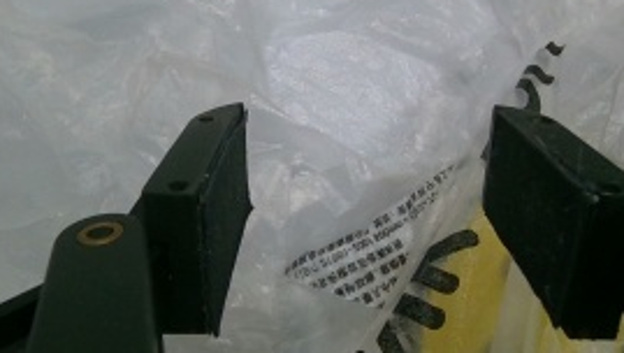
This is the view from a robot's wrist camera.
the surface at (360,54) depth estimate (centimetres):
20.2
distance from camera to the surface at (45,179) (centimetres):
16.4
the surface at (414,233) or the surface at (525,145) in front:
surface at (525,145)
the surface at (295,317) z distance from camera (centimetres):
15.8
the surface at (119,40) camera distance (centimetres):
18.5
line length the surface at (444,177) to the surface at (360,54) (centimetres):
6.0
the surface at (444,177) camera range (centimetres):
18.3
